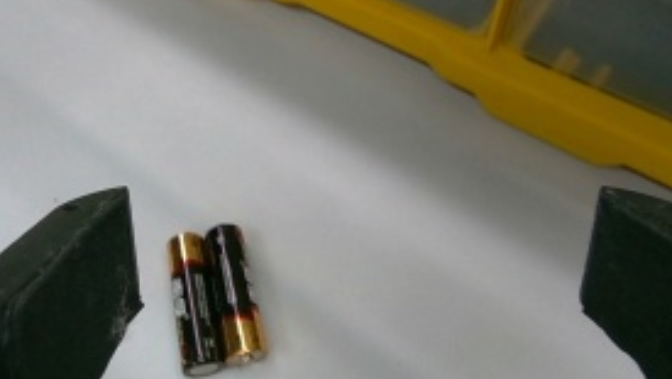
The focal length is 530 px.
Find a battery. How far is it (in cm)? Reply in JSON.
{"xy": [223, 238], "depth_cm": 19.2}
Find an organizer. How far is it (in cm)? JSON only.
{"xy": [617, 6], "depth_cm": 17.8}
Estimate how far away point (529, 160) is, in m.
0.218
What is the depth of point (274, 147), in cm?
23.0
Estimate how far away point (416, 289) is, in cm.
18.9
